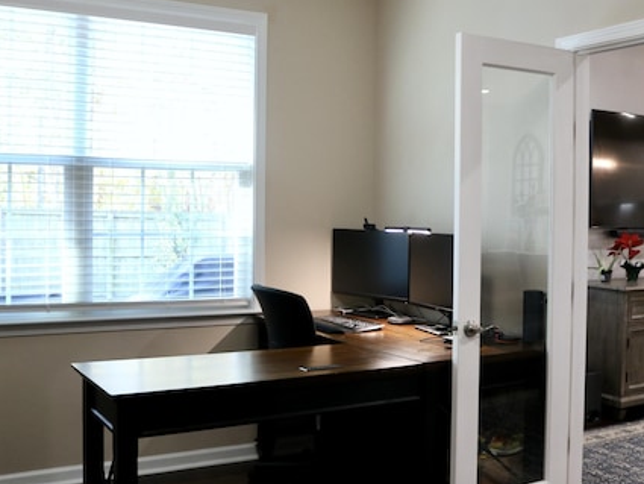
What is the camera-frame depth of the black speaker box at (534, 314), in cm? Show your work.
Opposite edges: (534, 289), (534, 344)
True size parallel to the image plane: about 22.9 cm
Size in pixels = 344 - 289 = 55 px
Focal length: about 820 px
Depth = focal length * true size / size in pixels = 820 * 22.9 / 55 = 341.4 cm
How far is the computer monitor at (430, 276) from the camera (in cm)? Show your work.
Opposite edges: (432, 233), (431, 308)
True size parallel to the image plane: about 37.3 cm
Size in pixels = sqrt((432 - 431)^2 + (308 - 233)^2) = 75 px
Depth = focal length * true size / size in pixels = 820 * 37.3 / 75 = 407.8 cm
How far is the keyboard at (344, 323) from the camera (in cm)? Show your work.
Opposite edges: (314, 320), (382, 329)
True size parallel to the image plane: about 34.8 cm
Size in pixels = sqrt((382 - 314)^2 + (329 - 320)^2) = 69 px
Depth = focal length * true size / size in pixels = 820 * 34.8 / 69 = 413.6 cm
